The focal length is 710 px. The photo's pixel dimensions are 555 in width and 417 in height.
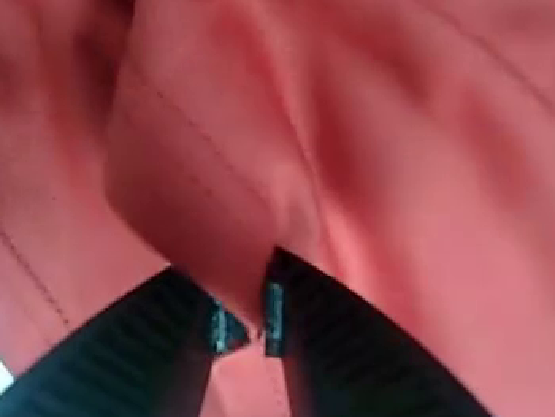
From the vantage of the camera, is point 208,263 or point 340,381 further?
point 208,263

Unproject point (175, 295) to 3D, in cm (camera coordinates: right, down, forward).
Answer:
(-1.7, 1.4, 11.7)

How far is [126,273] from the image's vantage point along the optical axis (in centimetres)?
14.4

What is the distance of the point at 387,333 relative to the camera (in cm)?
10.8

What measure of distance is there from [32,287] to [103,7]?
0.056 m

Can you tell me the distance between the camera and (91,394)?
0.095 meters

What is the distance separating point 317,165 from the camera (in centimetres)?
14.2

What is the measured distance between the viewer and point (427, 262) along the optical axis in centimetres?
14.8

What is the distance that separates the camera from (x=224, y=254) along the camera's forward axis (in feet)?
0.429

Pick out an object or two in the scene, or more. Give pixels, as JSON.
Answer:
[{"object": "red shirt", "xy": [430, 99]}]

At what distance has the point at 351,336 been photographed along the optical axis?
107mm

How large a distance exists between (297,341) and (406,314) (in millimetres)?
50

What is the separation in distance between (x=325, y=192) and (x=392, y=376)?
0.053 metres

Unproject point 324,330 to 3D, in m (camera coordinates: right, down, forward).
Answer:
(0.007, 0.018, 0.109)

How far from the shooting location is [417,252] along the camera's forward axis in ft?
0.484

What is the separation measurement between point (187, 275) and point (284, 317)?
19 millimetres
